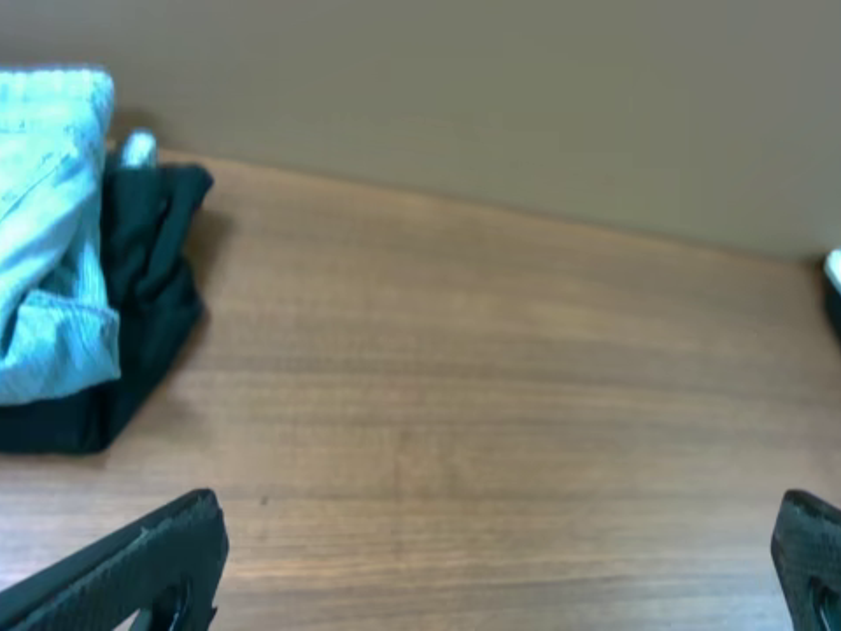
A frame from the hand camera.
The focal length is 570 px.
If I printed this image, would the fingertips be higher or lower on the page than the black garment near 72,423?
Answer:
The fingertips are lower in the image.
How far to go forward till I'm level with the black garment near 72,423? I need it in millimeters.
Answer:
Something like 166 millimeters.
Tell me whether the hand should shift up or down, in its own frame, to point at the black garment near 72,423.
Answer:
You'd move down.
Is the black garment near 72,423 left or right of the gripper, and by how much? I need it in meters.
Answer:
Approximately 0.223 meters left.
